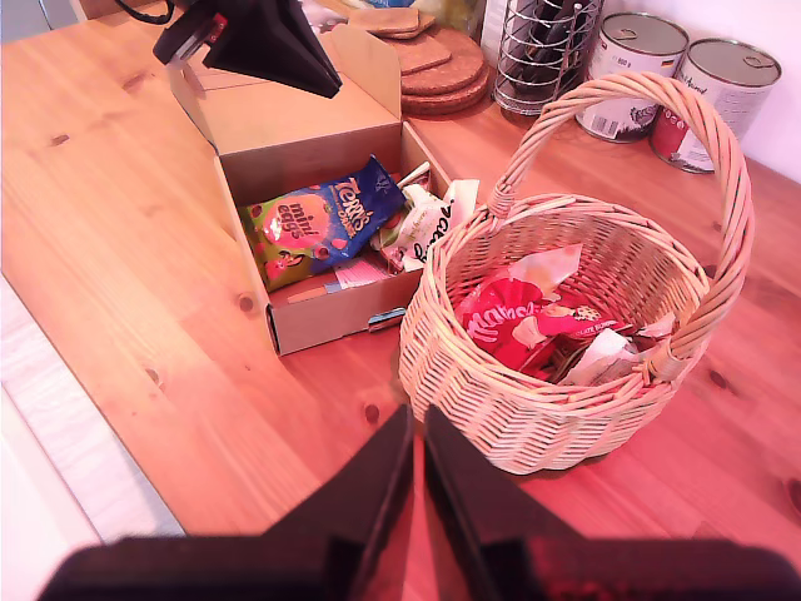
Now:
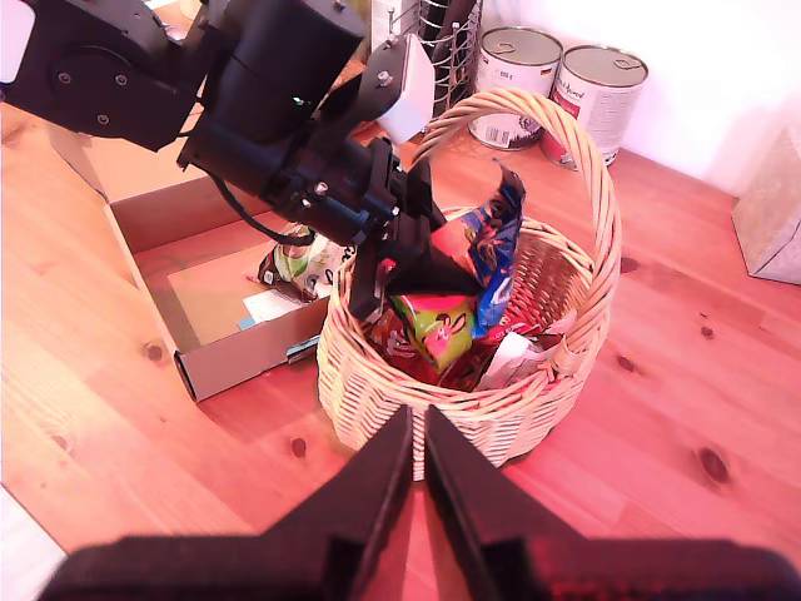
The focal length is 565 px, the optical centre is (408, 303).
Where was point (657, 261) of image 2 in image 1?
[764, 275]
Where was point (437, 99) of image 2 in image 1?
[545, 82]
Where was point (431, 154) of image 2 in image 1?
[542, 136]
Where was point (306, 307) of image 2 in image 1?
[392, 278]
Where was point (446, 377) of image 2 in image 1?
[527, 366]
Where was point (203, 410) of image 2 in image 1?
[285, 364]
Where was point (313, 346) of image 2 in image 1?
[396, 317]
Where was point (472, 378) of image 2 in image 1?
[553, 371]
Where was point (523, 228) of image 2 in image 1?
[625, 222]
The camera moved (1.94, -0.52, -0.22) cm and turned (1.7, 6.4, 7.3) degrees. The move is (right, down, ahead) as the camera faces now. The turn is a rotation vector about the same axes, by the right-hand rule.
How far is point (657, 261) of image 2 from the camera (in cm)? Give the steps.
Match in image 1: (764, 275)
Lens distortion: small
Corrected for the turn = (764, 275) rotated by (-1.7, -6.4, -7.3) degrees = (676, 255)
Disparity in x = 676 - 657 = 19 px
Pixels from centre = 676 - 408 = 268 px
Depth = (focal length × move right - pixels from centre × move ahead) / disparity = (565 × 1.94 - 268 × (-0.22)) / 19 = (1096.1 - (-58.96)) / 19 = 1155.06 / 19 = 60.8 cm
